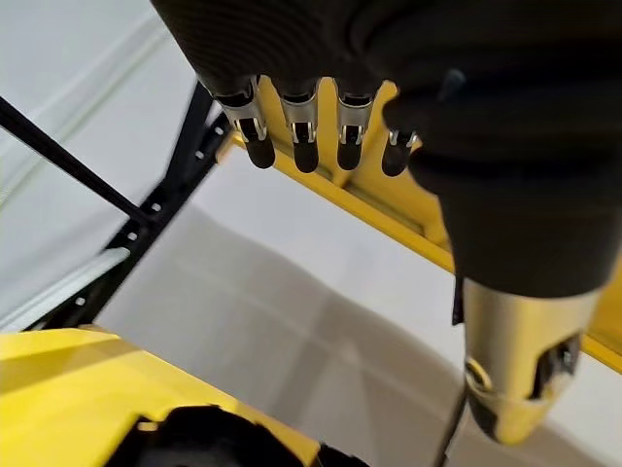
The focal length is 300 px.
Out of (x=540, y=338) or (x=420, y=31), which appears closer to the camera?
(x=420, y=31)

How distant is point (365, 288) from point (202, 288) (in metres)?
0.356

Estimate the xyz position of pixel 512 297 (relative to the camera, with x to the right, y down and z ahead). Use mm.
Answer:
(61, 14, 96)

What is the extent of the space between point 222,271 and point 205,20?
0.615m

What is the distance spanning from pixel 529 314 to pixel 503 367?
0.040 meters

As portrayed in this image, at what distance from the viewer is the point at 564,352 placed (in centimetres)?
12.5

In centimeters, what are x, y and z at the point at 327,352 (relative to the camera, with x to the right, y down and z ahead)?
(1.9, 21.2, 63.3)

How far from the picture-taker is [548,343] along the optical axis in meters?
0.118

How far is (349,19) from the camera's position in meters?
0.064

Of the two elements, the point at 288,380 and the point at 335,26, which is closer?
the point at 335,26

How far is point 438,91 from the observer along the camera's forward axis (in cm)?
7.5

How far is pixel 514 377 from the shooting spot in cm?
13.4

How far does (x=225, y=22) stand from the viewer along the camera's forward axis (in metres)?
0.085

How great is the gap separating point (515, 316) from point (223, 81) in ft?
0.434

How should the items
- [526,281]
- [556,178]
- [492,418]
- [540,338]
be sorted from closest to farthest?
[556,178], [526,281], [540,338], [492,418]

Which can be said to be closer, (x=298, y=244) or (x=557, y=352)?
(x=557, y=352)

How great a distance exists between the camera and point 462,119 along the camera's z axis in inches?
2.61

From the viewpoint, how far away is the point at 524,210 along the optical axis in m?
0.066

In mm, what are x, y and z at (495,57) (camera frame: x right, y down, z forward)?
(38, -41, 65)

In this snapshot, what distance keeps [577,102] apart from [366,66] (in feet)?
0.151

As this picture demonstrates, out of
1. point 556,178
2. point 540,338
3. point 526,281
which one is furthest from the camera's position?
point 540,338

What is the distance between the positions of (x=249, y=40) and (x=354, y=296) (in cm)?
62.3

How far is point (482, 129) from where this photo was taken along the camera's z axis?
0.200 ft
